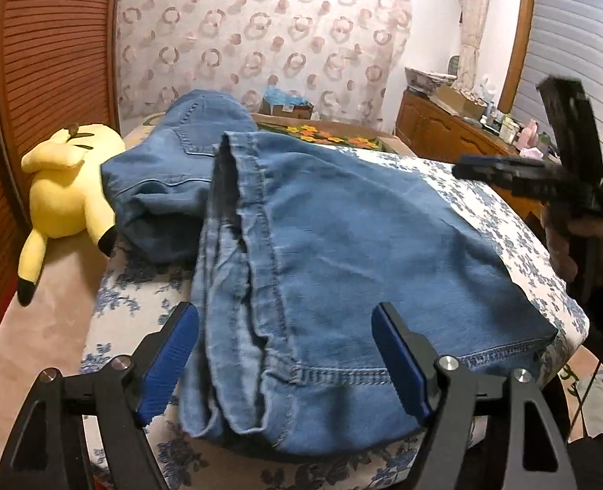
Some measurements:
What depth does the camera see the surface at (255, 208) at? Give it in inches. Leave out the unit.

6.5

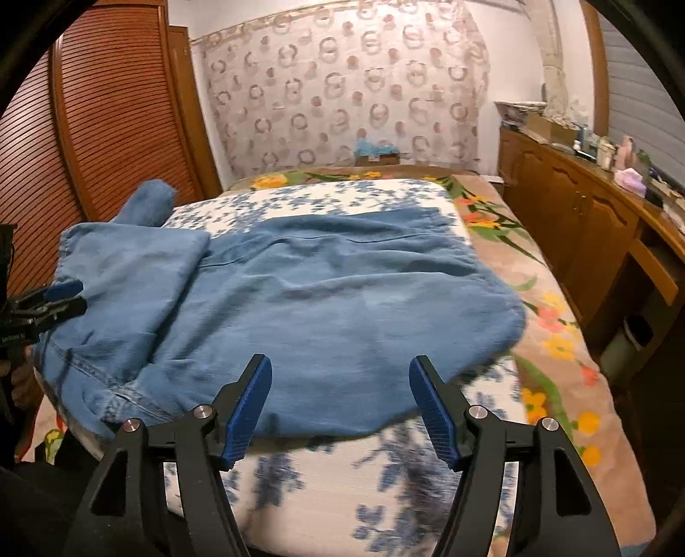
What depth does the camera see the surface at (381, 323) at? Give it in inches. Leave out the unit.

7.4

